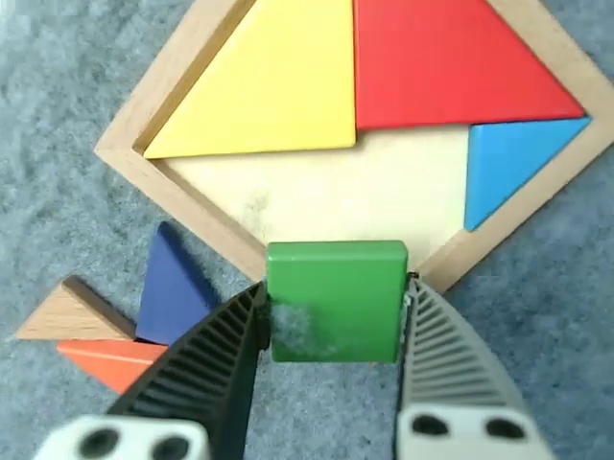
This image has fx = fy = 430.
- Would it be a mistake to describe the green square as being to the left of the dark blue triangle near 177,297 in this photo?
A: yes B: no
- A
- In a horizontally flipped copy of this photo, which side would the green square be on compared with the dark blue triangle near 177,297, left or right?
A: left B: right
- A
